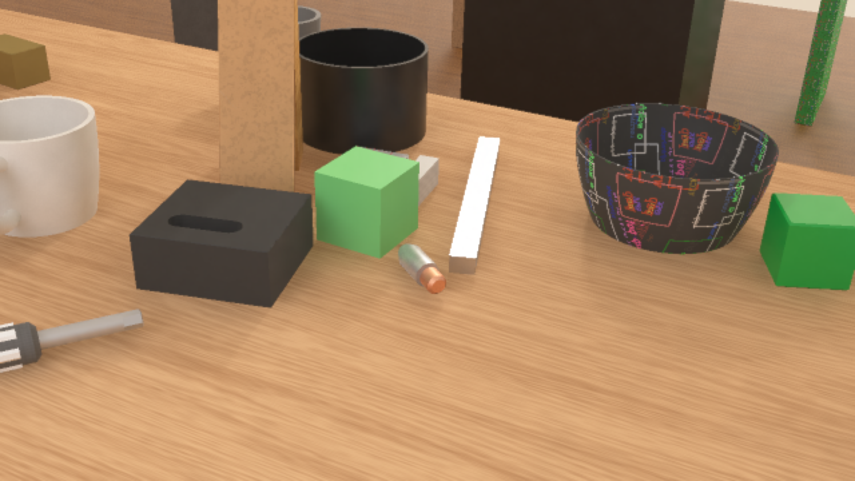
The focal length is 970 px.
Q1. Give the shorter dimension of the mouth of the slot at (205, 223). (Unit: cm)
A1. 1.5

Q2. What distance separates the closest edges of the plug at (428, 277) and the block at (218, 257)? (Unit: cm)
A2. 5.7

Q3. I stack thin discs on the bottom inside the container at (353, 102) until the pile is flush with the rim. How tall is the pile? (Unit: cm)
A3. 6.2

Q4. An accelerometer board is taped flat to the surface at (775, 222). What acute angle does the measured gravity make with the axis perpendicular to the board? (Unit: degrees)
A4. 90

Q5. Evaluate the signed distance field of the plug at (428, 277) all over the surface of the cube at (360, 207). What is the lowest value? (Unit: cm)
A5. 1.2

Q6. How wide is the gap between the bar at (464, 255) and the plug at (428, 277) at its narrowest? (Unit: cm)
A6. 1.1

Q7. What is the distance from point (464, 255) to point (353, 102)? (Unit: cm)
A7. 19.2

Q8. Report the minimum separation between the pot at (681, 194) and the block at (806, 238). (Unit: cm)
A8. 0.6

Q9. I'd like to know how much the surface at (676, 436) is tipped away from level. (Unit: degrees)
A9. 0

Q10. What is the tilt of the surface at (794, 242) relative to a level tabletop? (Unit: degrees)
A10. 90

